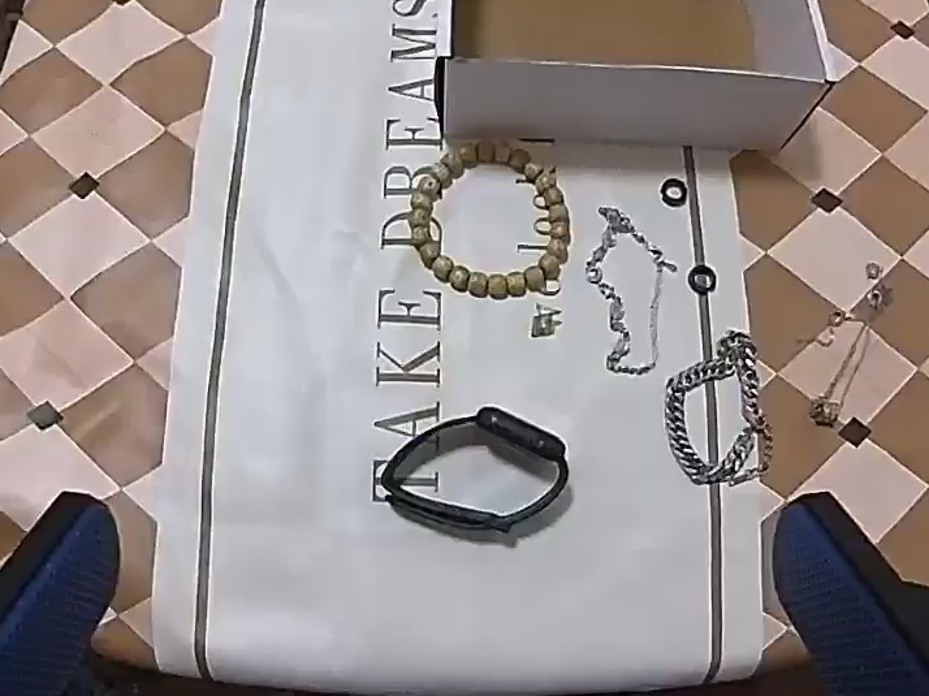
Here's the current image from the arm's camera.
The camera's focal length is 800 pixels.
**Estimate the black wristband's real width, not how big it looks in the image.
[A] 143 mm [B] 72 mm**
[B] 72 mm

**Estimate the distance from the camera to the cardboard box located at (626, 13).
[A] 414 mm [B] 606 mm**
[A] 414 mm

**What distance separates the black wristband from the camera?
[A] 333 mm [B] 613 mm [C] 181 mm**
[A] 333 mm

